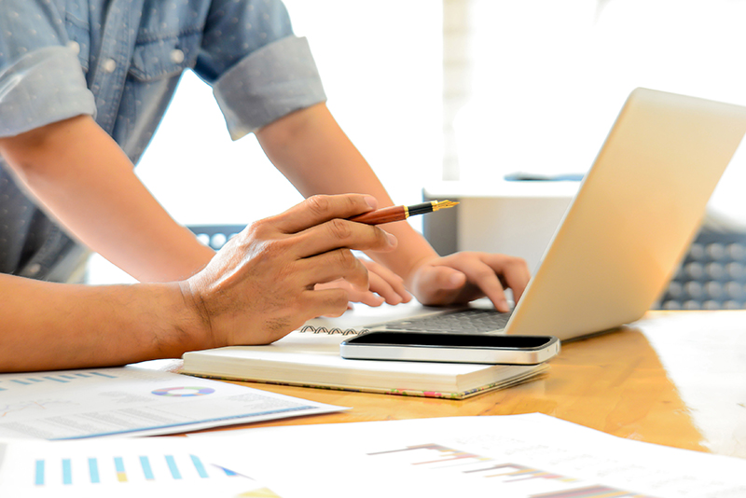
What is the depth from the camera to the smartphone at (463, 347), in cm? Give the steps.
Edges: (340, 343), (559, 352)
True span parallel to the image plane ≈ 16.7 cm
Span in the image = sqrt((559 - 340)^2 + (352 - 343)^2) = 219 px
Focal length ≈ 640 px
Depth = focal length * true span / span in the image = 640 * 16.7 / 219 = 48.8 cm
